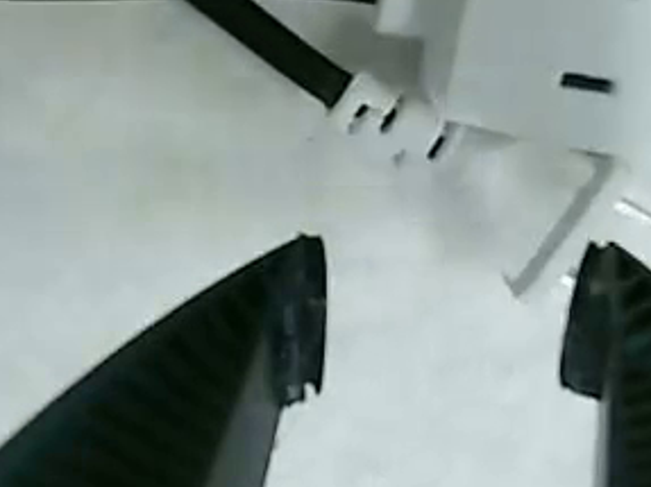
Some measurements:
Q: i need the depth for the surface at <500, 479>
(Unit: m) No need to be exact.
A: 0.16 m
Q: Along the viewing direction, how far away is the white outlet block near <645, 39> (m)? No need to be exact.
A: 0.13 m
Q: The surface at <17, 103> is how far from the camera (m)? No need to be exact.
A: 0.14 m
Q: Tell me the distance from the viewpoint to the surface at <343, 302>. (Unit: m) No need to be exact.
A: 0.15 m
